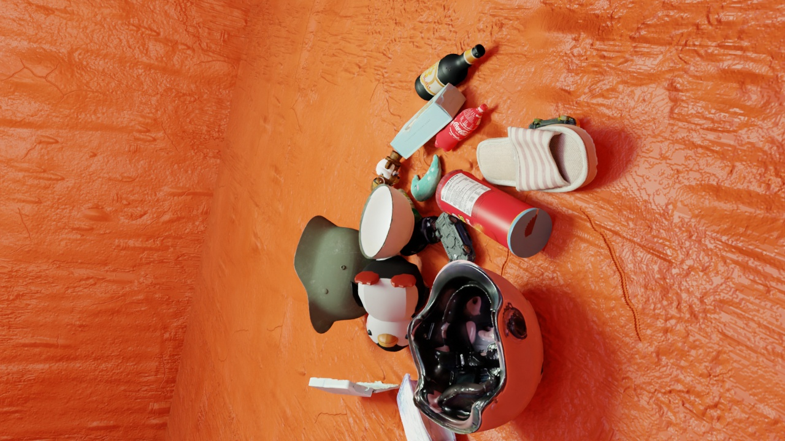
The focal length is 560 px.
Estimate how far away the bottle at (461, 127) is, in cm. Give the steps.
Edge pixels: (438, 147), (485, 104)
Real size parallel to the image plane ≈ 12.2 cm
Apparent size = √((485 − 438)² + (147 − 104)²) = 64 px
Distance = focal length × real size ÷ apparent size = 560 × 12.2 ÷ 64 = 106.8 cm
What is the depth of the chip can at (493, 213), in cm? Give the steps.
Edge pixels: (437, 186), (547, 242)
Real size parallel to the image plane ≈ 20.6 cm
Apparent size = √((547 − 437)² + (242 − 186)²) = 123 px
Distance = focal length × real size ÷ apparent size = 560 × 20.6 ÷ 123 = 93.8 cm
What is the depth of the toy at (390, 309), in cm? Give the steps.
Edge pixels: (396, 255), (396, 351)
Real size parallel to the image plane ≈ 19.4 cm
Apparent size = 351 − 255 = 96 px
Distance = focal length × real size ÷ apparent size = 560 × 19.4 ÷ 96 = 113.2 cm
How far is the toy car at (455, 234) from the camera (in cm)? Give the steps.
Edge pixels: (443, 212), (462, 259)
Real size parallel to the image plane ≈ 9.4 cm
Apparent size = √((462 − 443)² + (259 − 212)²) = 51 px
Distance = focal length × real size ÷ apparent size = 560 × 9.4 ÷ 51 = 103.2 cm
